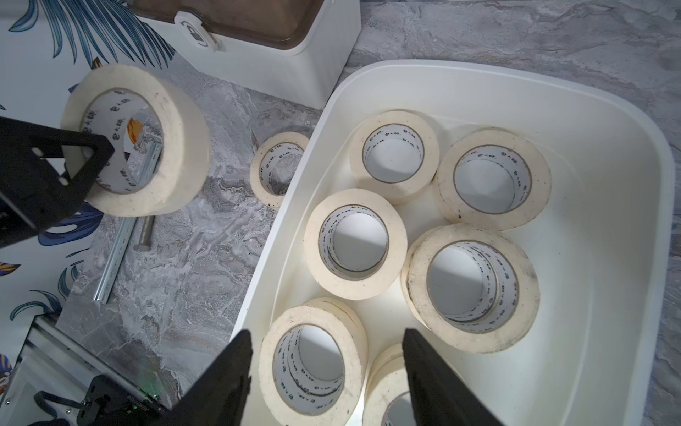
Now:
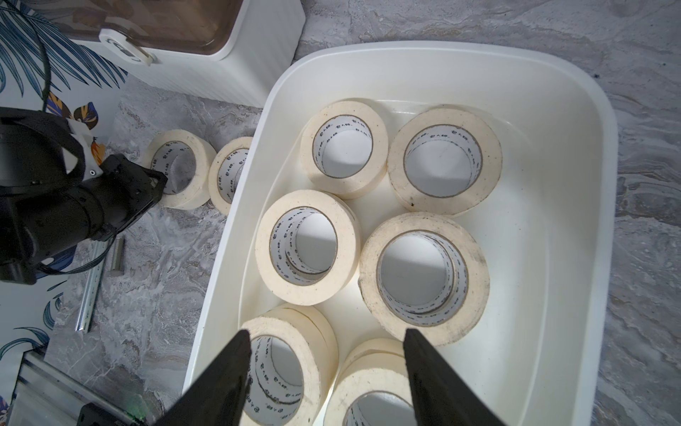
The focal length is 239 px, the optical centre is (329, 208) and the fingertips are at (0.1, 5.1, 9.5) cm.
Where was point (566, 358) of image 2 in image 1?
[612, 380]
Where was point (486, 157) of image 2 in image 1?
[535, 181]
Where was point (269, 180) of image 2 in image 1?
[319, 176]
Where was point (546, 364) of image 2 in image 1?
[588, 384]
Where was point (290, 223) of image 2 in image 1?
[336, 219]
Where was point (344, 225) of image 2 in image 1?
[396, 227]
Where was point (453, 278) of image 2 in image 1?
[495, 291]
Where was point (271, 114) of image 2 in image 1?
[331, 114]
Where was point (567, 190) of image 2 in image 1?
[616, 222]
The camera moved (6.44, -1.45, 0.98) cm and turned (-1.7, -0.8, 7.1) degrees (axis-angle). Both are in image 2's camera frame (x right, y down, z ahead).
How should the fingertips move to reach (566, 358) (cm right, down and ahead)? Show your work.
In image 1: (612, 380)
Lens distortion: small
Corrected for the turn = (612, 380) rotated by (1.7, 0.8, -7.1) degrees = (634, 336)
Shift in x = 634 - 566 = 68 px
Pixels from centre = 634 - 329 = 305 px
Depth = (focal length × move right - pixels from centre × move ahead) / shift = (239 × 6.44 - 305 × 0.98) / 68 = (1539.16 - 298.9) / 68 = 1240.26 / 68 = 18.2 cm
Right of the camera ≈ 18.1 cm
Down from the camera ≈ 10.7 cm
From the fingertips = (right, down, depth) - fingertips = (18.1, 10.7, 18.2) - (0.1, 5.1, 9.5) = (18.0, 5.6, 8.7) cm
Would the fingertips close on that exact spot? no
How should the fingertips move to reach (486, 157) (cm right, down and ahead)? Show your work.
In image 1: (535, 181)
Lens distortion: small
Corrected for the turn = (535, 181) rotated by (1.7, 0.8, -7.1) degrees = (537, 147)
Shift in x = 537 - 486 = 51 px
Pixels from centre = 537 - 329 = 208 px
Depth = (focal length × move right - pixels from centre × move ahead) / shift = (239 × 6.44 - 208 × 0.98) / 51 = (1539.16 - 203.84) / 51 = 1335.32 / 51 = 26.2 cm
Right of the camera ≈ 17.2 cm
Down from the camera ≈ -5.3 cm
From the fingertips = (right, down, depth) - fingertips = (17.2, -5.3, 26.2) - (0.1, 5.1, 9.5) = (17.1, -10.4, 16.7) cm
Would the fingertips close on that exact spot? no
